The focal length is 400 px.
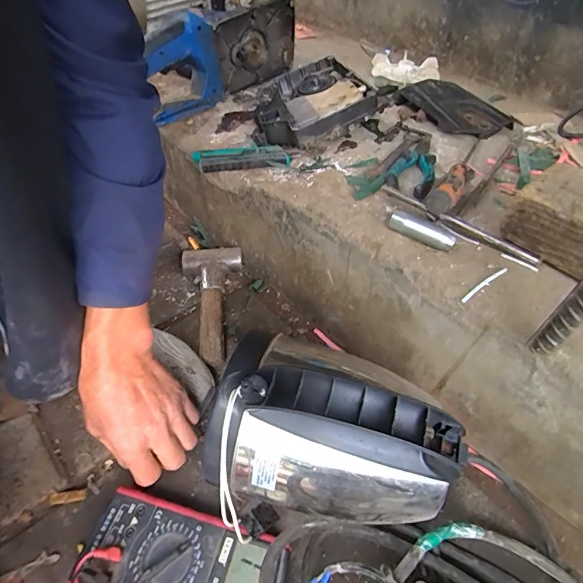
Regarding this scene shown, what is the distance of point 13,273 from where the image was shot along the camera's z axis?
25.7 centimetres

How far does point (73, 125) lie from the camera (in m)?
0.30

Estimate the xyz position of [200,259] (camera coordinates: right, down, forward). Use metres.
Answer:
(-0.141, -0.050, 0.615)

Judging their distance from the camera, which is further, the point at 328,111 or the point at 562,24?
the point at 562,24

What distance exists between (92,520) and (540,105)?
914 mm

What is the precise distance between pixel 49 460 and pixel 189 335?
21.1 centimetres

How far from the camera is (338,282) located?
1.627 ft

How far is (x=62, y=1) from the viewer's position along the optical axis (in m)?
0.24

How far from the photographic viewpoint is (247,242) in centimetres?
62.1

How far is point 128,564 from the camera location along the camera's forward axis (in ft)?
1.15

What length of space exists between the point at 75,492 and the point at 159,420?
0.14 meters

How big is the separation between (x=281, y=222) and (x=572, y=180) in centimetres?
32.1

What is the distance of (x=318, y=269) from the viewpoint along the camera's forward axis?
51.3 centimetres

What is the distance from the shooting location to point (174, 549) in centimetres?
35.8

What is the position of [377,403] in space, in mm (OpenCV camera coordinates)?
(60, 79, 279)

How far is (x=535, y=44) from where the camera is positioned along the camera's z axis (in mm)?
688

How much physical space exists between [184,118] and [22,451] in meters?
0.53

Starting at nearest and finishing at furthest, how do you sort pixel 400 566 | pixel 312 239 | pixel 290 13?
pixel 400 566, pixel 312 239, pixel 290 13

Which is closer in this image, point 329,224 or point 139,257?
point 139,257

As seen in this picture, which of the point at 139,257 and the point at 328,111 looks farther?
the point at 328,111

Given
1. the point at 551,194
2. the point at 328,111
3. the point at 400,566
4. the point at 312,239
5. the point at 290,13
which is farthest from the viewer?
the point at 290,13

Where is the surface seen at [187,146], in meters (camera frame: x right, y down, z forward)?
(-0.164, -0.230, 0.628)
